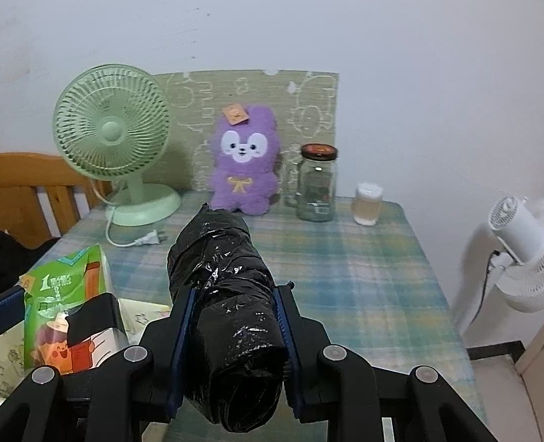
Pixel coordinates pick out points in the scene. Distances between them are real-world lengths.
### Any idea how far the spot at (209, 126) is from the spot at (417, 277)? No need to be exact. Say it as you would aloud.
Five hundred nineteen millimetres.

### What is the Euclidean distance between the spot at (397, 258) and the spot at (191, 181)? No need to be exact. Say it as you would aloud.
Four hundred ninety-two millimetres.

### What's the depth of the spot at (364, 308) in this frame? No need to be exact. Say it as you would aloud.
Four hundred ten millimetres.

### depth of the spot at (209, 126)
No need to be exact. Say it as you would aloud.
Six hundred fifty-two millimetres.

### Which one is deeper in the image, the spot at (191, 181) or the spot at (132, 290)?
The spot at (191, 181).

